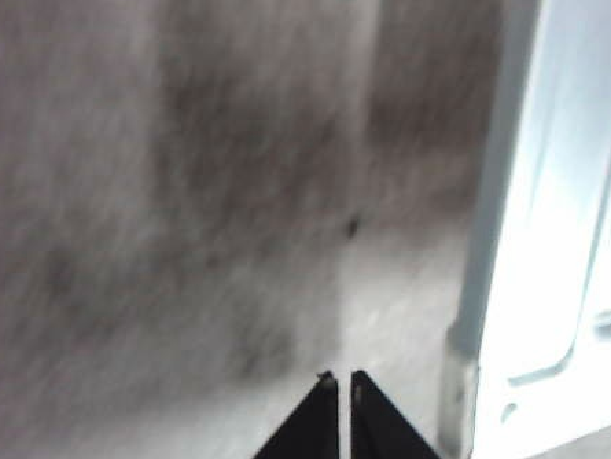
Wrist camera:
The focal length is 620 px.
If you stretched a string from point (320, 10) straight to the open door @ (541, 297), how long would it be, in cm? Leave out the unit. 6.2
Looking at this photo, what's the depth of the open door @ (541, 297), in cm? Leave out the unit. 9.9
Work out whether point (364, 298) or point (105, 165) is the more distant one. point (364, 298)
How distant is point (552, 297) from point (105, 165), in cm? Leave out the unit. 7.5
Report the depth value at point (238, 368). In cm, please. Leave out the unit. 12.2
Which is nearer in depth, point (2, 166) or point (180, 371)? point (2, 166)
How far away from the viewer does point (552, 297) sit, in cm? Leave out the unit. 10.1
